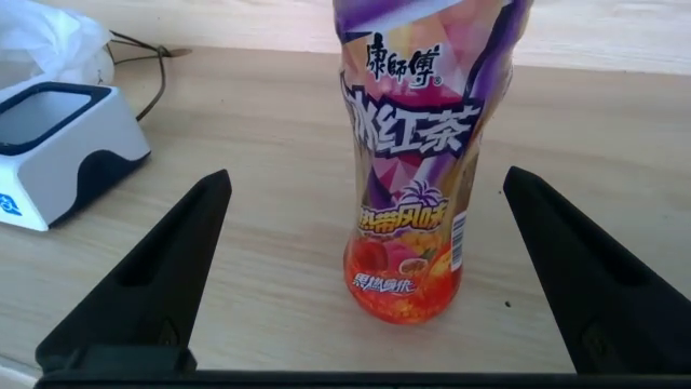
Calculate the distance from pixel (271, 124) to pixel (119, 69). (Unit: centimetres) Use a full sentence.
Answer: Between pixel (271, 124) and pixel (119, 69), the distance is 34.1 cm.
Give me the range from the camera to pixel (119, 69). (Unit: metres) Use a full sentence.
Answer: The range from the camera to pixel (119, 69) is 0.550 m.
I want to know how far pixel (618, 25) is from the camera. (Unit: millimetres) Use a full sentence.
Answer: In this image, the depth of pixel (618, 25) is roughly 436 mm.
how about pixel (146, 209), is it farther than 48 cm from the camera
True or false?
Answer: False.
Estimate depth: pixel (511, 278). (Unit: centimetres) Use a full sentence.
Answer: From the viewpoint of this photo, pixel (511, 278) is 22.1 cm away.
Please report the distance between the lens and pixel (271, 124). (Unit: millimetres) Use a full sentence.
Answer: The distance from the camera to pixel (271, 124) is 384 mm.
